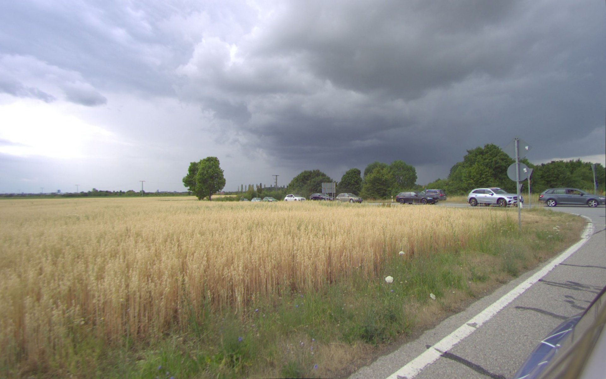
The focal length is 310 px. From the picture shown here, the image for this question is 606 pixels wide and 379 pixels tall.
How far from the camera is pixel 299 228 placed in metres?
6.42

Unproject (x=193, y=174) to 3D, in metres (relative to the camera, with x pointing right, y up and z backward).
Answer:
(-20.10, 2.07, -59.76)

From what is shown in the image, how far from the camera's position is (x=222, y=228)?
19.3 ft

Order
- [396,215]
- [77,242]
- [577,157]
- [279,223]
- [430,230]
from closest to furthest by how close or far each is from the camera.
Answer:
1. [77,242]
2. [279,223]
3. [430,230]
4. [396,215]
5. [577,157]

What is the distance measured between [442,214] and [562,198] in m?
22.1

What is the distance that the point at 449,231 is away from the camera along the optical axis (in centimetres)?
795

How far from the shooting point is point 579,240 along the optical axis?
27.4ft

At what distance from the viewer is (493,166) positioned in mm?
55089

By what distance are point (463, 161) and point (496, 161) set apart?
37.8ft

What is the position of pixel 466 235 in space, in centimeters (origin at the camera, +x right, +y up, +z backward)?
(429, -122, -802)

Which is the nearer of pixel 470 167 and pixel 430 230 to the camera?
pixel 430 230

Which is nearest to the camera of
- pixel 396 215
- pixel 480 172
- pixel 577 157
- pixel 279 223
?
pixel 279 223

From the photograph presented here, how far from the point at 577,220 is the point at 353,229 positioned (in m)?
12.0

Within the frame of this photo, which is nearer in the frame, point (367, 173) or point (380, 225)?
point (380, 225)

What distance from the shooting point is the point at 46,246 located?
148 inches

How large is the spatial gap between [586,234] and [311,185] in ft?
211

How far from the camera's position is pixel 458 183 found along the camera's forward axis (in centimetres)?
5516

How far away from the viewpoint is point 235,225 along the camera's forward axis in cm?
617

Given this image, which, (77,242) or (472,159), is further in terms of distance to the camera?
(472,159)

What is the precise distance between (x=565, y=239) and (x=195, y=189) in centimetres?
5556

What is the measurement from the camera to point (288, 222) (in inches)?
271

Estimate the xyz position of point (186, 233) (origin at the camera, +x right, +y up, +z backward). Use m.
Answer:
(-1.77, -0.72, -4.93)

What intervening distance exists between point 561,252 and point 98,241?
8973 mm
